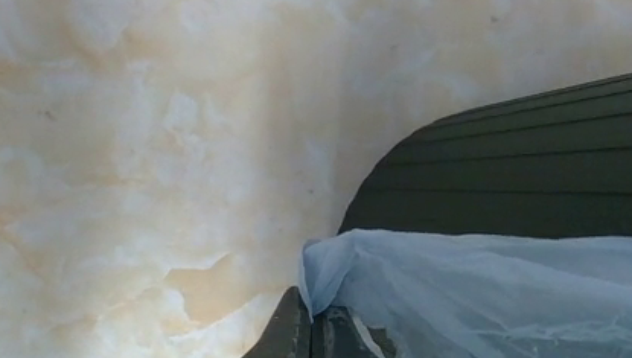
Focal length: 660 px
Between the surface at 358,261 and the surface at 399,34, the lens is nearest to the surface at 358,261.
In this image, the depth of the surface at 509,73 is roughly 35.5 centimetres.
Of the surface at 367,302 and the surface at 166,233, the shallower in depth is the surface at 367,302.
The surface at 128,297 lies at roughly 28.0 centimetres from the camera.
Along the camera's viewing axis, the surface at 346,122 is 31.8 centimetres out.
The distance separating the surface at 399,34 and the surface at 166,233 is roughly 14.8 centimetres.
